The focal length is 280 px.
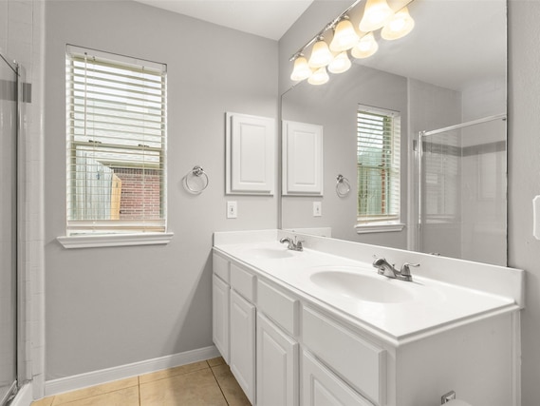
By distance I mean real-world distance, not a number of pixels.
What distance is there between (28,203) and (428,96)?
6.92ft

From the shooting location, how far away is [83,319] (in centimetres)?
166

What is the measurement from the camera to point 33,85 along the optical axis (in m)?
1.50

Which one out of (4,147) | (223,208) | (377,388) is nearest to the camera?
(377,388)

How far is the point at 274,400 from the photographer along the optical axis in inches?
46.3

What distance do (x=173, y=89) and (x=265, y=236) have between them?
126 centimetres

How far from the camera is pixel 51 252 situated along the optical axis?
1.58m

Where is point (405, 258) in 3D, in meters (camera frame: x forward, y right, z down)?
(1.26, 0.60, 0.25)

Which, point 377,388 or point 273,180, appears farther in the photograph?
point 273,180

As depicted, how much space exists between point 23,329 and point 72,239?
0.55 m

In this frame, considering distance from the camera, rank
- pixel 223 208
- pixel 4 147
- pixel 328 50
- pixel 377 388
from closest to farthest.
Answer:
pixel 377 388 < pixel 4 147 < pixel 328 50 < pixel 223 208

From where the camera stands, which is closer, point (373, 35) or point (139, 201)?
point (373, 35)

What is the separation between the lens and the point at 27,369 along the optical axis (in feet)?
4.94

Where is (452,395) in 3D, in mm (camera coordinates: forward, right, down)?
(777, 497, 525)

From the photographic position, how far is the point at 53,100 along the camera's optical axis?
157 cm

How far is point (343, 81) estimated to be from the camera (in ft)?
5.33

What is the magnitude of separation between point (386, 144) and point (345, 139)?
28 centimetres

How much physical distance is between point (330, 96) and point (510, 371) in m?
1.50

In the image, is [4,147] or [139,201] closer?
[4,147]

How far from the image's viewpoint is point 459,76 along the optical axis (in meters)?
1.09

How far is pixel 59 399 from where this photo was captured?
61.3 inches

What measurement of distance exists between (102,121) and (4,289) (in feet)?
3.50

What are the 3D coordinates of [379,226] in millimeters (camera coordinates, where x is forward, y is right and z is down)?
(1440, 558, 121)
